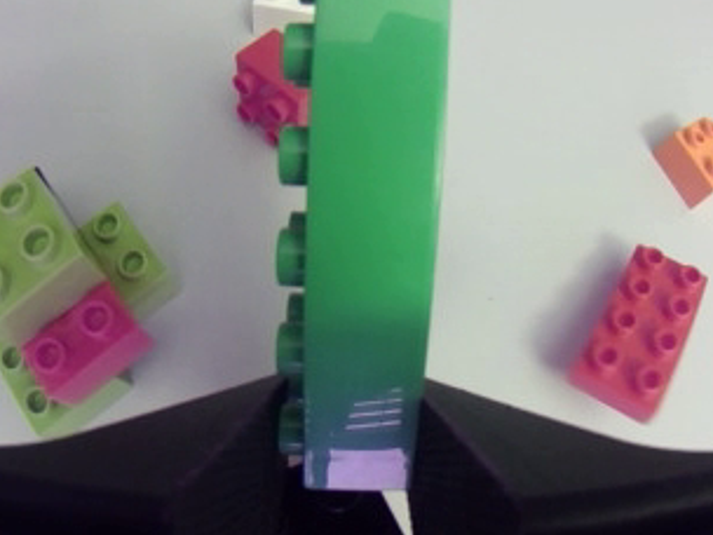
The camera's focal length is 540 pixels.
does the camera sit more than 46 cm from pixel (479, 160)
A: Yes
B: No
B
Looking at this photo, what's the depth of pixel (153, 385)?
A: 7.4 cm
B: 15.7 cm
B
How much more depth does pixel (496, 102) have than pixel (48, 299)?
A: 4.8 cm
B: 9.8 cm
B
